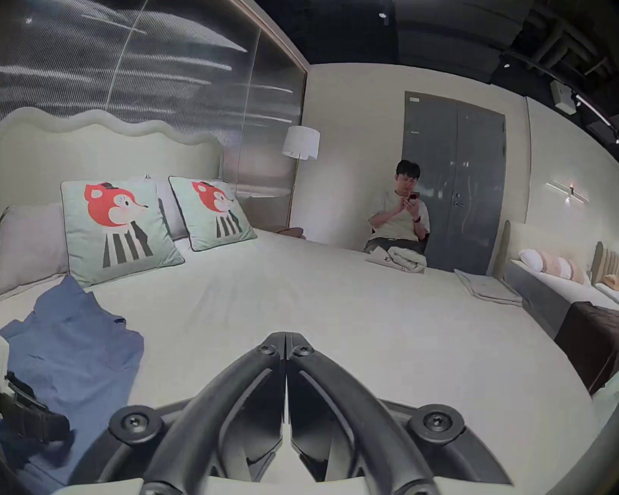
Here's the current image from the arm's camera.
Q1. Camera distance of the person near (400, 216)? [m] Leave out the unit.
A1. 1.54

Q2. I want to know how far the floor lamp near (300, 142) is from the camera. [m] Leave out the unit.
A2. 1.95

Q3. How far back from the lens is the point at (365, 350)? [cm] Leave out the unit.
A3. 41

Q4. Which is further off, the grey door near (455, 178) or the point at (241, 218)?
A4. grey door near (455, 178)

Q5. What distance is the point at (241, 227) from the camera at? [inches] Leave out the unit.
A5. 42

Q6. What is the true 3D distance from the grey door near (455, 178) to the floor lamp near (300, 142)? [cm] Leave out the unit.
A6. 191

